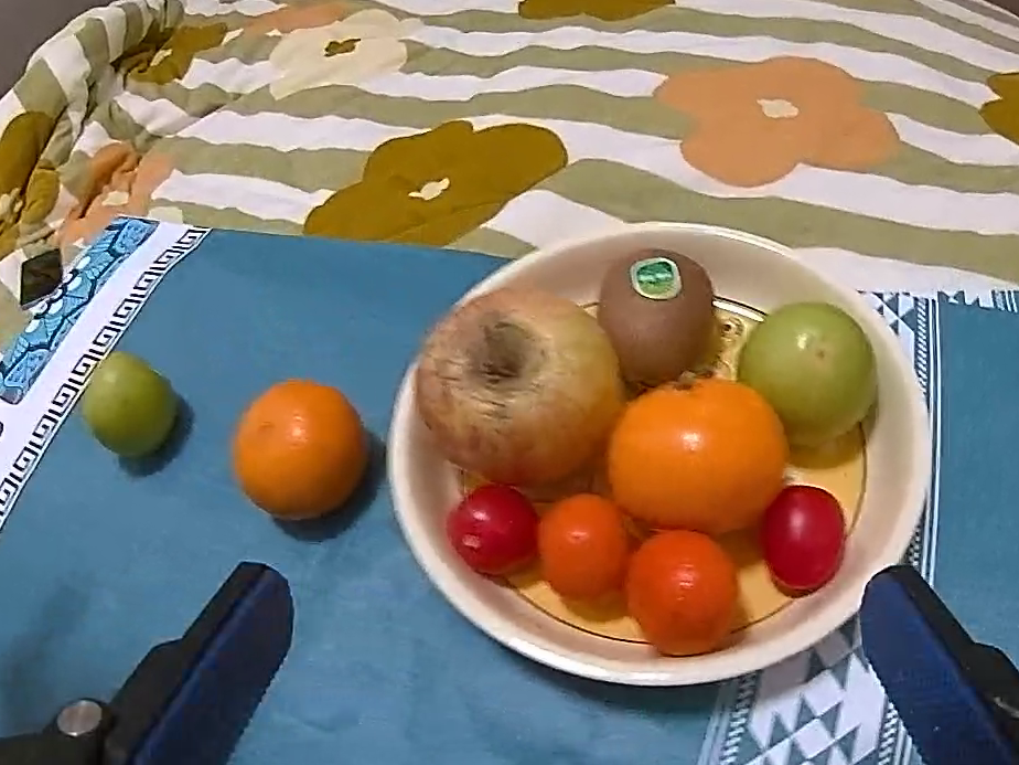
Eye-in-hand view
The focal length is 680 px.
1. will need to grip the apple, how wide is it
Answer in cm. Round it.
7 cm
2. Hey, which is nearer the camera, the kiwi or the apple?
The apple
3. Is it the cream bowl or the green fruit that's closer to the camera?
The cream bowl
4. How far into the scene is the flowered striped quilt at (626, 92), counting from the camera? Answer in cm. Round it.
77 cm
